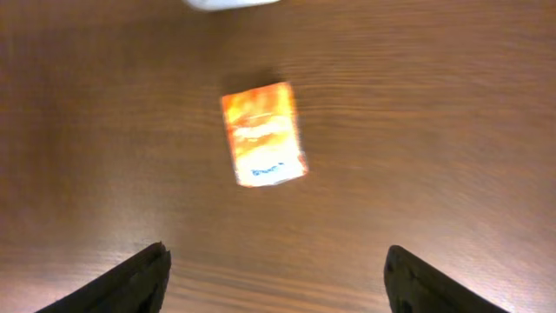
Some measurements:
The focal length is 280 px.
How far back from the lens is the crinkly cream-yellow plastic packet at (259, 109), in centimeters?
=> 21.9 centimeters.
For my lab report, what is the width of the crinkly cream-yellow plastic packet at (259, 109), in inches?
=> My estimate is 2.1 inches.
